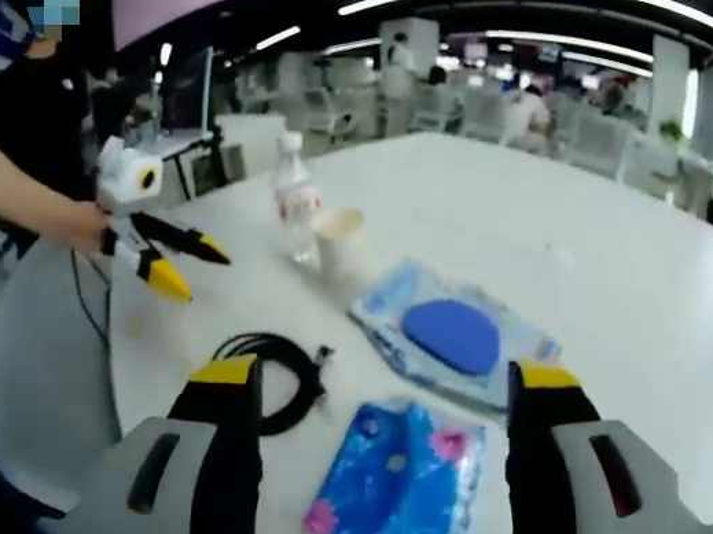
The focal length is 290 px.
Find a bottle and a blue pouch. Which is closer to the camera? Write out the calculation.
Bottle: at (298, 201), depth ≈ 35.4 cm
Blue pouch: at (414, 445), depth ≈ 16.4 cm
Compare the depths: 16.4 < 35.4
Answer: blue pouch
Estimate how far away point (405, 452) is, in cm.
16.4
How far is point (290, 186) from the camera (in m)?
0.346
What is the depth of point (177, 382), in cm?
21.9
